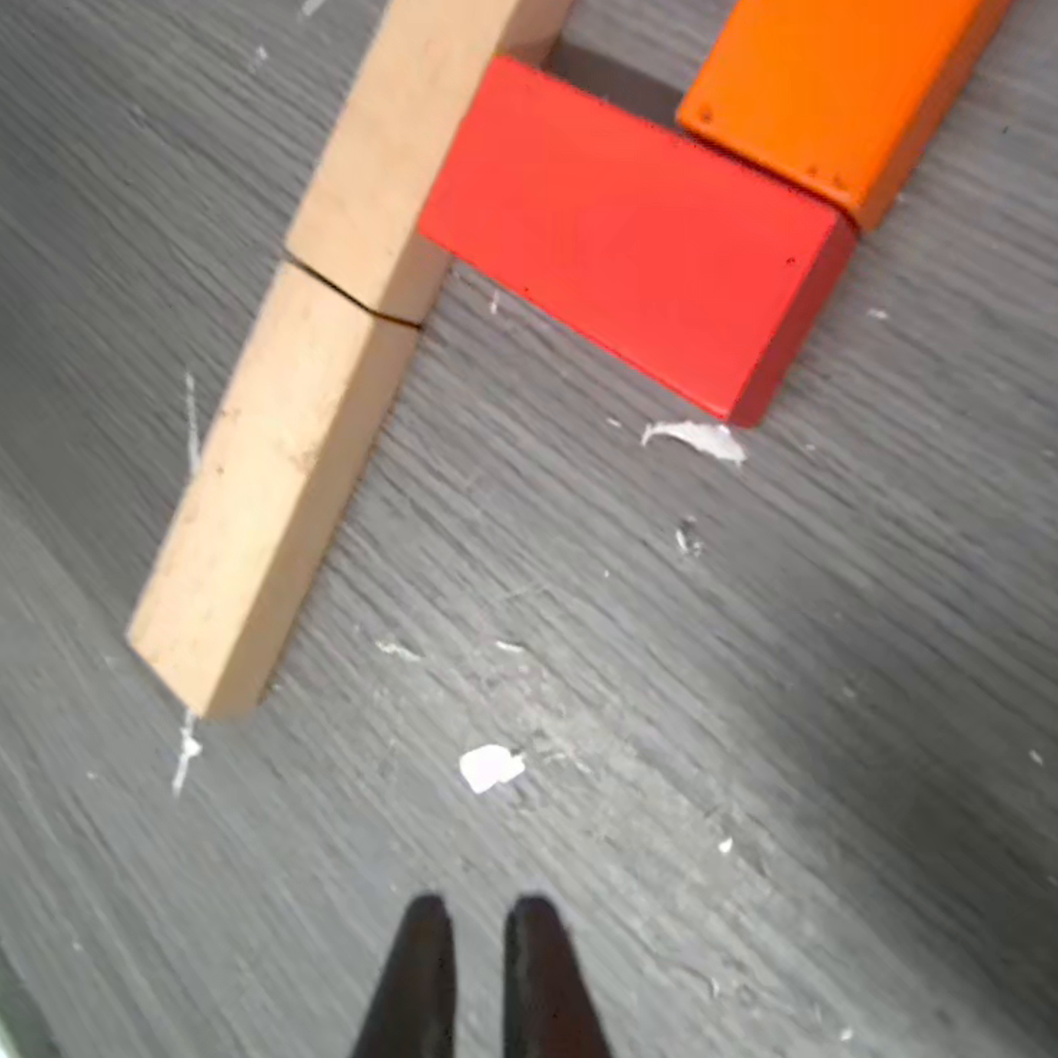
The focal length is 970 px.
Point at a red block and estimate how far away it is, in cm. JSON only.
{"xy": [684, 258], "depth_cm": 13.4}
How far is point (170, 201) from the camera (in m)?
0.211
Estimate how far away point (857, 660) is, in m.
0.131
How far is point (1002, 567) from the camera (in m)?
0.123
